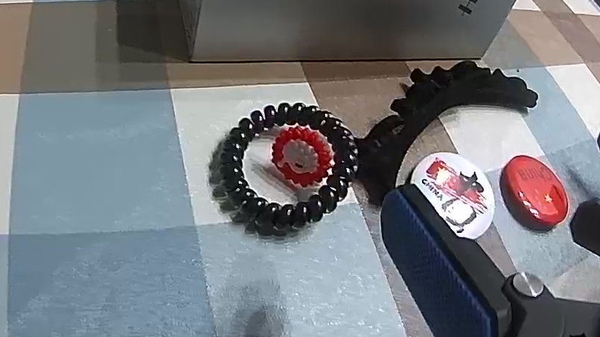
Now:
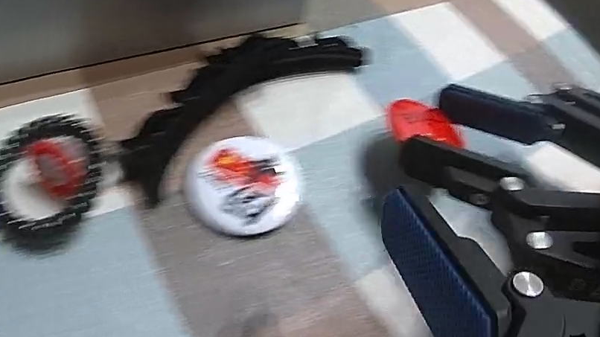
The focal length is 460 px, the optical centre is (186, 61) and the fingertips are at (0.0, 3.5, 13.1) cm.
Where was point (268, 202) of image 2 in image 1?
[471, 216]
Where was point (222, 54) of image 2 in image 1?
[435, 75]
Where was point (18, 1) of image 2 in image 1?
out of view
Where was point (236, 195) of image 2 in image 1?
[448, 204]
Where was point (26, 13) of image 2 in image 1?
out of view
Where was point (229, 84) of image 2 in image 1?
[442, 103]
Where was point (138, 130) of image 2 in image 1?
[367, 131]
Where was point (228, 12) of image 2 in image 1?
[433, 36]
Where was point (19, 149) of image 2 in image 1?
[256, 130]
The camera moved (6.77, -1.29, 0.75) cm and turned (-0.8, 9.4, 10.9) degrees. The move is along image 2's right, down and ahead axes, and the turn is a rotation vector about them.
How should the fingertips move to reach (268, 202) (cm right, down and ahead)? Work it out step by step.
Same point in image 1: (471, 216)
Lens distortion: too large to triangulate
Depth by eye ≈ 16.3 cm
Right of the camera ≈ 3.0 cm
Down from the camera ≈ 5.3 cm
Offset = (right, down, depth) - fingertips = (3.0, 5.3, 16.3) - (0.0, 3.5, 13.1) = (3.0, 1.8, 3.2) cm
Between the fingers? no
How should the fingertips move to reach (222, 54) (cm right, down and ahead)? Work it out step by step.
Same point in image 1: (435, 75)
Lens distortion: too large to triangulate
Depth by eye ≈ 20.1 cm
Right of the camera = (x - centre x) · depth / focal length = (222 - 186) · 20.1 / 460 = 1.6 cm
Down from the camera = (y - centre y) · depth / focal length = (54 - 61) · 20.1 / 460 = -0.3 cm
Offset = (right, down, depth) - fingertips = (1.6, -0.3, 20.1) - (0.0, 3.5, 13.1) = (1.6, -3.8, 7.0) cm
Between the fingers? no
